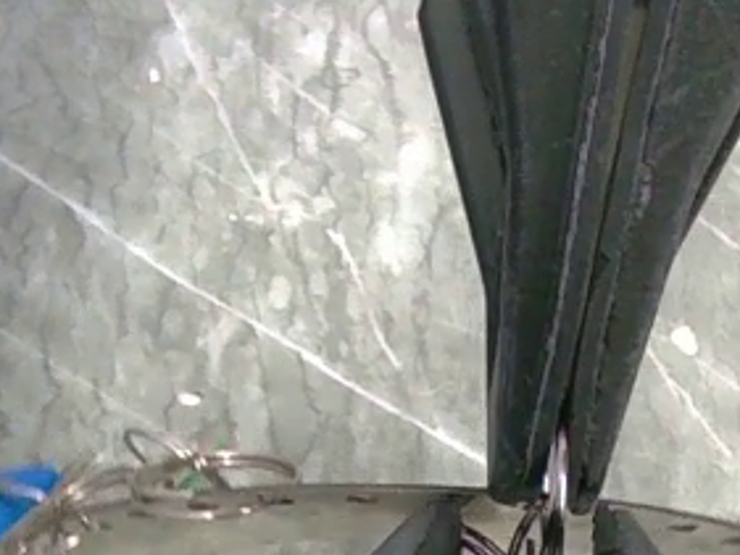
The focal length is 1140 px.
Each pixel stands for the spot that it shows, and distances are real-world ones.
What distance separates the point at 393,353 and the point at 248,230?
5.4 centimetres

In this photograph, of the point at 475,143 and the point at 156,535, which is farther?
the point at 156,535

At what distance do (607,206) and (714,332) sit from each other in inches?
10.64

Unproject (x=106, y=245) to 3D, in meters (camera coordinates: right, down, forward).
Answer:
(-0.068, -0.007, 0.324)

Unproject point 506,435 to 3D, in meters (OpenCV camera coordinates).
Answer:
(0.016, 0.018, 0.128)

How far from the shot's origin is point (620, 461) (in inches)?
13.39

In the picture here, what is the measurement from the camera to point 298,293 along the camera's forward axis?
334mm

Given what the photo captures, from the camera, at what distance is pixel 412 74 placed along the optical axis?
1.244 feet

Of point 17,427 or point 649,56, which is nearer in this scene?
point 649,56

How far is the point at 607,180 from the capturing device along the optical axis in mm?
119

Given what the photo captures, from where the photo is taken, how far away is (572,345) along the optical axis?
0.124m

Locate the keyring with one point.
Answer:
(535, 537)

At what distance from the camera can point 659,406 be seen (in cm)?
35.3

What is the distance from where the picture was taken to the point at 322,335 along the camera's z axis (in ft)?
1.083

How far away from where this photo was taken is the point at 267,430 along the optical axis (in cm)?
31.3

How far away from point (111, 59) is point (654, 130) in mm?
258

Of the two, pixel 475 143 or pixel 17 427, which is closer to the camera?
pixel 475 143
